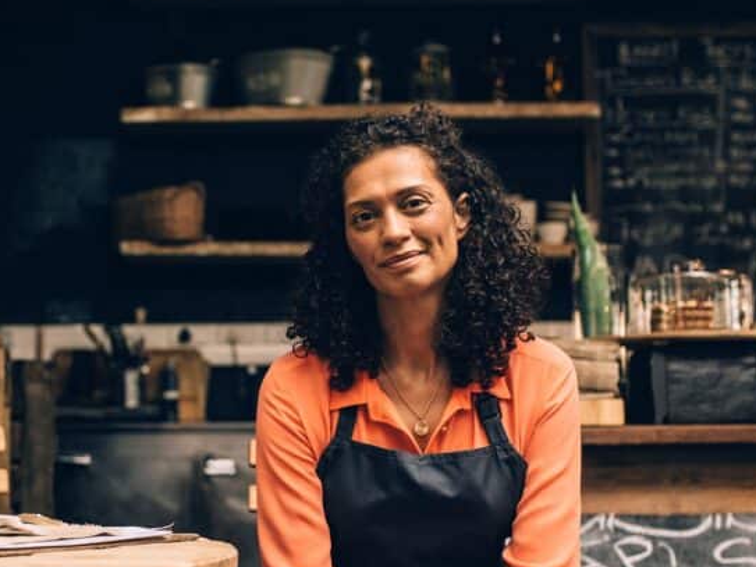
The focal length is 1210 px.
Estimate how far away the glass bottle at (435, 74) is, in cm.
484.4
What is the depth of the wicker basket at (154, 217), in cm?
477.3
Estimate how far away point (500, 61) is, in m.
4.945
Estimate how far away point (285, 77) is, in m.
4.828
